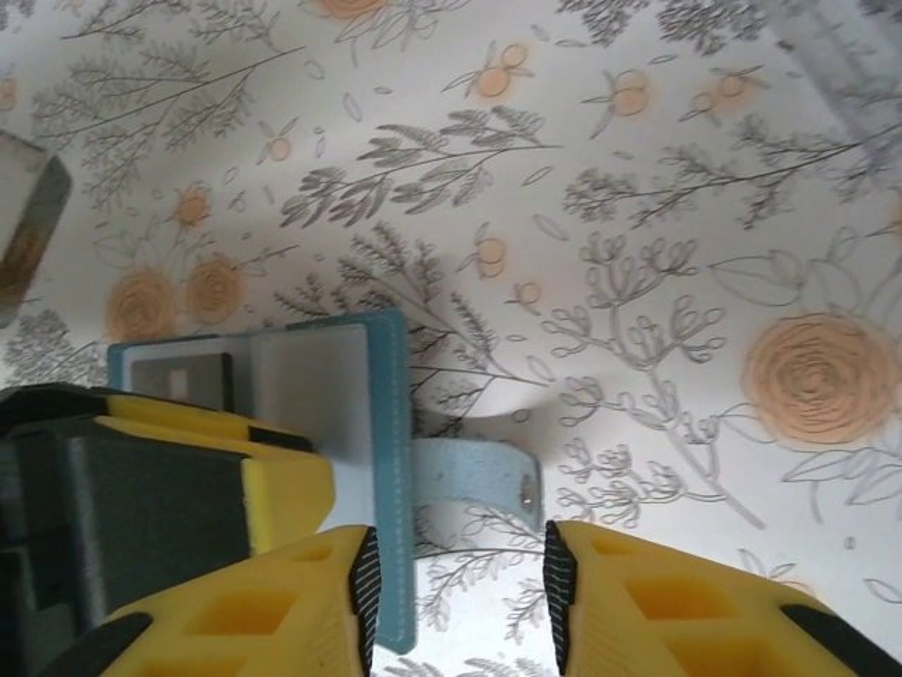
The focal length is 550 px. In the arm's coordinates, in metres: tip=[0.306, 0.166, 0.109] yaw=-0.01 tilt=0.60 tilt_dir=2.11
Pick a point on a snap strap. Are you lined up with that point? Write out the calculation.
Snap strap: pixel (479, 478)
Spot straight below the gripper: (556, 462)
Gap right in the picture: about -0.023 m
Gap up in the picture: about -0.004 m
Picture right, in the arm's axes = (cos(yaw), sin(yaw)) = (cos(-0.01), sin(-0.01)) = (1.000, -0.010)
Picture up, in the arm's axes = (-sin(yaw), cos(yaw)) = (0.010, 1.000)
Move = gap right * picture right + gap up * picture up = -0.023 * (1.000, -0.010) + (-0.004) * (0.010, 1.000) = (-0.023, -0.004) m
Goal = tip + move = (0.306, 0.166) + (-0.023, -0.004) = (0.283, 0.162) m
Distance to move = sqrt((-0.023)^2 + (-0.004)^2) = 0.023 m
Lined up (within 0.02 m)? 0.023 >= 0.02, so no
